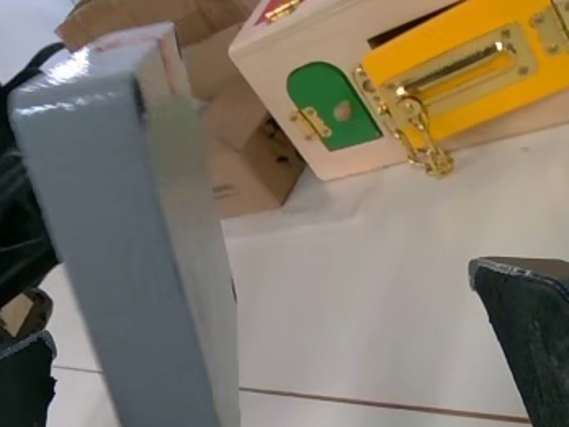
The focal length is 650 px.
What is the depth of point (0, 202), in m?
0.145
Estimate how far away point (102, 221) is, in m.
0.076
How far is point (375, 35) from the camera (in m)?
0.362
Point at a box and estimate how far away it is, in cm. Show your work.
Pixel: (254, 164)
Edge pixels: (206, 110), (275, 207)
Size in the image = sqrt((275 - 206)^2 + (207 - 110)^2) = 119 px
Real size: about 9.4 cm
Depth = focal length * real size / size in the image = 650 * 9.4 / 119 = 51.3 cm
